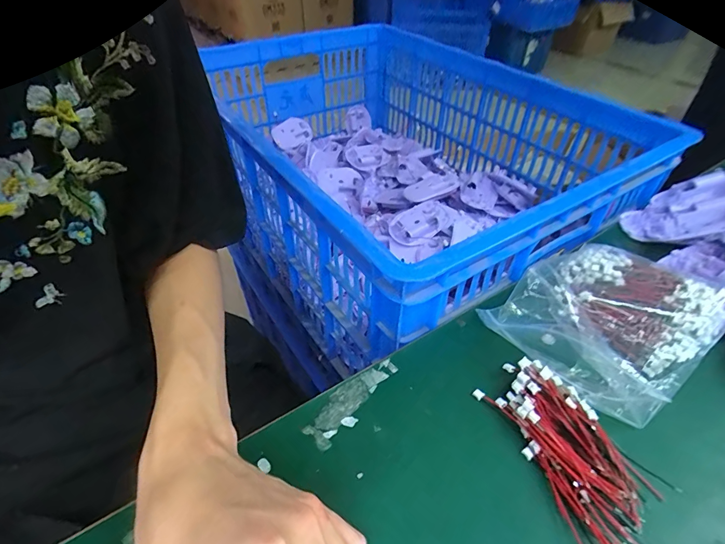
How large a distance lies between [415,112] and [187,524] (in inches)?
31.61

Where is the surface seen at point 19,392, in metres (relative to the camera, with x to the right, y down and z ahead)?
(-0.256, 0.090, 0.289)

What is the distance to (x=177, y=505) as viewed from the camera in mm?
187

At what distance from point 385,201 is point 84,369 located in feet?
1.648

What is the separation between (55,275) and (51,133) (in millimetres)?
99

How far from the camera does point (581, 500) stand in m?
0.233

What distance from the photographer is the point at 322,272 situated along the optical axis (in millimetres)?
449

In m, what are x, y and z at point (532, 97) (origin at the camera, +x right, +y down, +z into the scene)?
(0.255, -0.262, 0.579)

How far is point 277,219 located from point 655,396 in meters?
0.430

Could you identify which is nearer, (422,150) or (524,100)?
(524,100)

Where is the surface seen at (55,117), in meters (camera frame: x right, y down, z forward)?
(-0.165, -0.083, 0.207)

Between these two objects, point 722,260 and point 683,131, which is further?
point 683,131

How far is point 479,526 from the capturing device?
23.1cm

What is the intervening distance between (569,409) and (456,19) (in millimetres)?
2611

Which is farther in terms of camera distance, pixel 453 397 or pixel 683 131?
pixel 683 131

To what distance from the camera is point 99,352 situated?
1.001ft

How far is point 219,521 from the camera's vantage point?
0.581 ft

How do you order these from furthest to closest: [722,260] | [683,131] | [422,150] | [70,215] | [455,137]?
1. [422,150]
2. [455,137]
3. [683,131]
4. [722,260]
5. [70,215]

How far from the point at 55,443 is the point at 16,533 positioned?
0.193ft

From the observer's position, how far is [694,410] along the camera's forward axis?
0.272 metres

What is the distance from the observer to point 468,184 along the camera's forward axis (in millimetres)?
630

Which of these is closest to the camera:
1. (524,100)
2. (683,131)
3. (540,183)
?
(683,131)

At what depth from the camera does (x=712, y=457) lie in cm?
25.4
